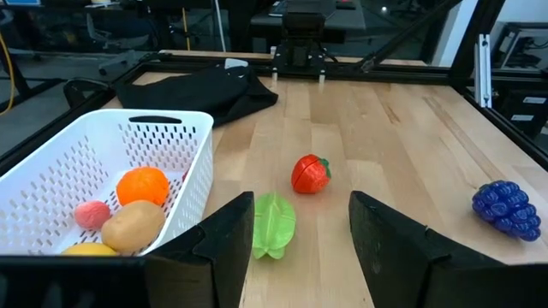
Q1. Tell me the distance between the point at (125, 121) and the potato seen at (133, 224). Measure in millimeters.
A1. 138 millimeters.

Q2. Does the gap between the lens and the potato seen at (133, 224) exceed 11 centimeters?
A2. Yes.

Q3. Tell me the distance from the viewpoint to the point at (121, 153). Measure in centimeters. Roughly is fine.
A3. 34 centimeters.

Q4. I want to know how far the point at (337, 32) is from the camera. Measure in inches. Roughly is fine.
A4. 34 inches.

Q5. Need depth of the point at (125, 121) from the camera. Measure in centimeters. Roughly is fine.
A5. 32 centimeters.

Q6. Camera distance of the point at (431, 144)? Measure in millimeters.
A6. 435 millimeters.

